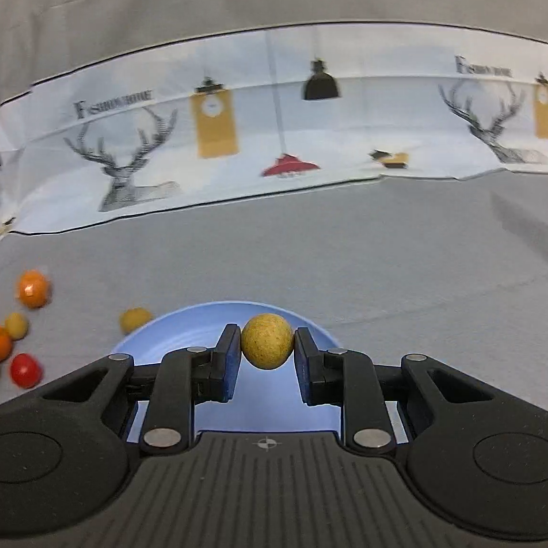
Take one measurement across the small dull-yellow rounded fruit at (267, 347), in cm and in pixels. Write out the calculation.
True size ≈ 2.2 cm
Opposite edges: (267, 313), (267, 369)
Apparent size = 369 − 313 = 56 px
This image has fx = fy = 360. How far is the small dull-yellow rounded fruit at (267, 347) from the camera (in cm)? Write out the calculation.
Distance = focal length × true size ÷ apparent size = 360 × 2.2 ÷ 56 = 14.1 cm
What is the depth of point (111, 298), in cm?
33.3
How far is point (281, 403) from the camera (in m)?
0.232
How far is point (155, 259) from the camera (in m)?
0.373
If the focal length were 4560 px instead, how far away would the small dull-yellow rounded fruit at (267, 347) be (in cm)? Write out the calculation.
Distance = focal length × true size ÷ apparent size = 4560 × 2.2 ÷ 56 = 179.1 cm
